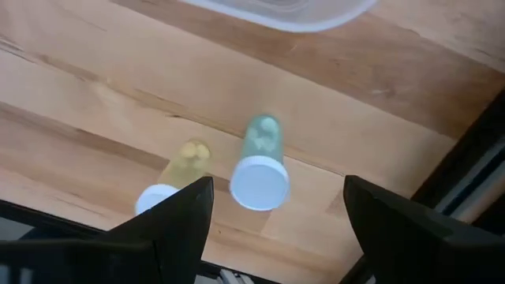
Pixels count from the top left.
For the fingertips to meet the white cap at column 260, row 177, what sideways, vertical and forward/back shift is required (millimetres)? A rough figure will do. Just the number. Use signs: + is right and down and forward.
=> -9, -2, +2
